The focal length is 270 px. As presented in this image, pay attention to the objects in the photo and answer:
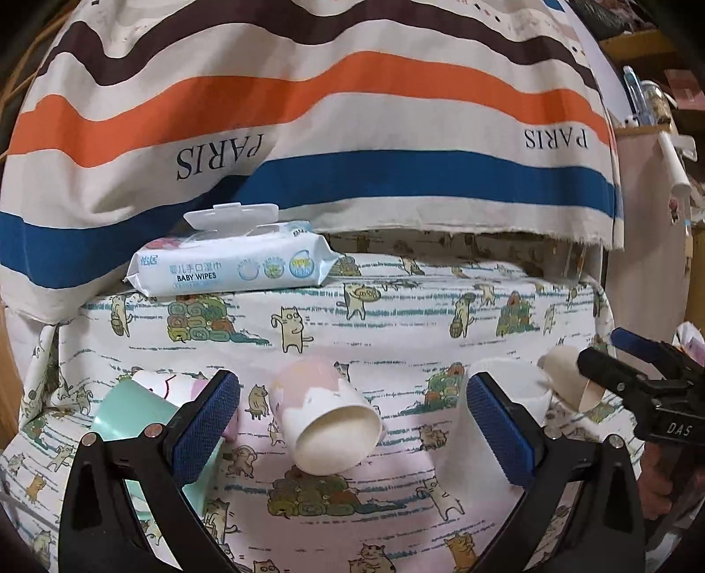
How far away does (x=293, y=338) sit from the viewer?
270 mm

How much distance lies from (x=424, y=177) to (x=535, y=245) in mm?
378

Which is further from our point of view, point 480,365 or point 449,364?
point 449,364

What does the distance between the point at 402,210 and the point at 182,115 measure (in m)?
0.28

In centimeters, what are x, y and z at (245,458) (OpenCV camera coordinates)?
(-10.1, 15.8, 21.2)

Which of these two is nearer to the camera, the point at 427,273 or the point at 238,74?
the point at 238,74

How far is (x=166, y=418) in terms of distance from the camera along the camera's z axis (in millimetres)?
143

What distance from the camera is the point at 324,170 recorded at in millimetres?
301

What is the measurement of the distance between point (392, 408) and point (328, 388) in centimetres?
13.2

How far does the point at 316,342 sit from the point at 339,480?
14.1 centimetres

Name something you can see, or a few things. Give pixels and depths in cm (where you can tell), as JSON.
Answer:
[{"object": "pink-white cup", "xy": [168, 384], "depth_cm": 20.9}, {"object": "baby wipes pack", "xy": [234, 265], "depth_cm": 22.8}, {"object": "hanging striped cloth", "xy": [353, 132], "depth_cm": 28.3}, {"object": "mint green cup", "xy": [141, 414], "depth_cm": 12.9}, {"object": "pink-and-white cup", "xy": [326, 419]}]

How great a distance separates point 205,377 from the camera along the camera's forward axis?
0.26m

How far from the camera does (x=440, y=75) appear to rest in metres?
0.26

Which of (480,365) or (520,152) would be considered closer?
(480,365)

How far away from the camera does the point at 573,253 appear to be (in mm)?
336

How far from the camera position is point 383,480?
19.9 cm

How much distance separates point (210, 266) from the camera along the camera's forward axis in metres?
0.22

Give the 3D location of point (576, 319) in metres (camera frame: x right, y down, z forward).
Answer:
(0.423, 0.047, 0.377)
